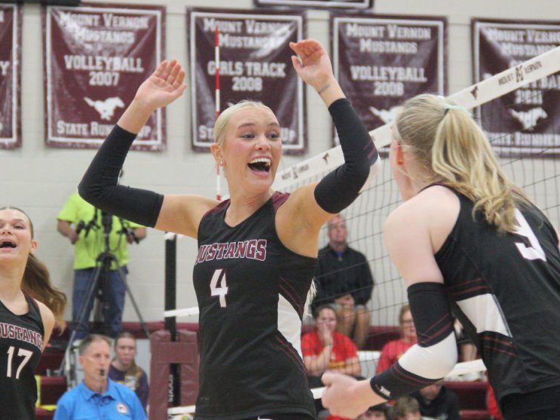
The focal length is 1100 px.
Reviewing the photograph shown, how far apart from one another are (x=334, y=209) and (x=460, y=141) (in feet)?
1.89

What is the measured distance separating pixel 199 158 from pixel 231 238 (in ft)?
32.4

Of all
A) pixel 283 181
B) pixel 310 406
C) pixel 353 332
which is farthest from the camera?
pixel 353 332

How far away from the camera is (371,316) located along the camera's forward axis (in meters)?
13.1

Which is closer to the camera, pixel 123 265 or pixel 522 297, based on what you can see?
pixel 522 297

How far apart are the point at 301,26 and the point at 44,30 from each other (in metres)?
3.24

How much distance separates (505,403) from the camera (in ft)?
10.0

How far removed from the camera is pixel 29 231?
18.1ft

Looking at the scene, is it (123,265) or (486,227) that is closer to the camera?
(486,227)

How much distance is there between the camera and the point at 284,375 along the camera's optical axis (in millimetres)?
3740

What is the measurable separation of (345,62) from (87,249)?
13.6 feet

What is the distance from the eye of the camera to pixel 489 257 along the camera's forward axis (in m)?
3.08

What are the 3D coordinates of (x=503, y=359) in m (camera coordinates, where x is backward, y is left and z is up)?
(-3.03, -0.61, -0.41)

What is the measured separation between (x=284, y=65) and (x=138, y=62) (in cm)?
184

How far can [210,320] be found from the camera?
153 inches

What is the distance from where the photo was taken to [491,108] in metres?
14.0

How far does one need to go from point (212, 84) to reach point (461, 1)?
354 centimetres

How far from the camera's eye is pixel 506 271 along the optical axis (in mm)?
3063

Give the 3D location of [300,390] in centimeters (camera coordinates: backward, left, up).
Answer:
(-376, -7, -62)

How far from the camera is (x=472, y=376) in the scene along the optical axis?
474 inches

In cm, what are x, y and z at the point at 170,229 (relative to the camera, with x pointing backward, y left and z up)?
(-433, 43, -8)

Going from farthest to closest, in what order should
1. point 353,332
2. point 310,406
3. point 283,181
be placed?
1. point 353,332
2. point 283,181
3. point 310,406
